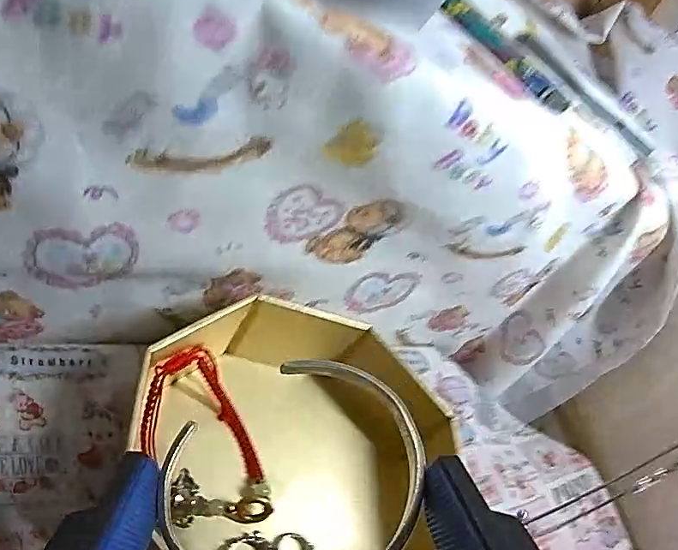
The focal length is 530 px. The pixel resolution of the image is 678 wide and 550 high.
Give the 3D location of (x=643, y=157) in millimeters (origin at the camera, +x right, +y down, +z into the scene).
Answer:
(182, -73, 271)

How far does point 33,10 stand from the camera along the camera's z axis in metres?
0.09

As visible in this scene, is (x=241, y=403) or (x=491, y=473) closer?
(x=241, y=403)

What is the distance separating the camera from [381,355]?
20.7 cm

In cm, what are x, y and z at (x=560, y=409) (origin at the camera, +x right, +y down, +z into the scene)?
(17.6, 10.1, 37.9)

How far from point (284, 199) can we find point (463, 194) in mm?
65

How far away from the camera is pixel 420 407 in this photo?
201mm

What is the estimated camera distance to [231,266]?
0.18 meters

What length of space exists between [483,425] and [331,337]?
0.13 meters

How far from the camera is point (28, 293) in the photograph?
0.15m

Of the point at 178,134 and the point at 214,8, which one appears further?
the point at 178,134

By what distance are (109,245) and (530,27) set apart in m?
0.25

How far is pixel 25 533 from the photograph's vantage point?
126 mm

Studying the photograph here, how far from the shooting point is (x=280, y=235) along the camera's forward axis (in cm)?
17.9

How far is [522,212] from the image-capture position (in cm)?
20.3

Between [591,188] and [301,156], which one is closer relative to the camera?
[301,156]

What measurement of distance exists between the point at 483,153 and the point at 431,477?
107 millimetres

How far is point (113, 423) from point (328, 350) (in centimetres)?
9.1

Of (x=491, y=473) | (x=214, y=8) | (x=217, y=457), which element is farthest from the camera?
(x=491, y=473)

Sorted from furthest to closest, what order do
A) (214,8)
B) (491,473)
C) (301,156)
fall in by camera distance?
(491,473) > (301,156) > (214,8)

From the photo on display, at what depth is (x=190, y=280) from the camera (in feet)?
0.58

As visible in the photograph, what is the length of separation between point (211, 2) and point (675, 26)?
365mm

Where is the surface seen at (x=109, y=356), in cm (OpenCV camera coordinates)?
(-8.6, 3.0, 18.3)
